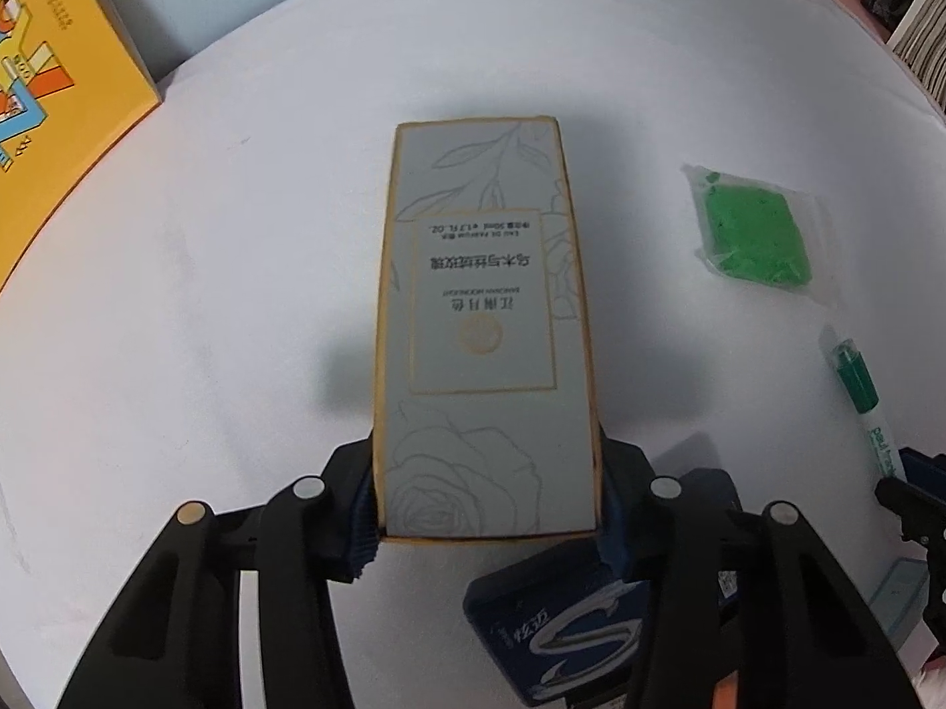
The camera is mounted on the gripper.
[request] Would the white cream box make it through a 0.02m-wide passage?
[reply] no
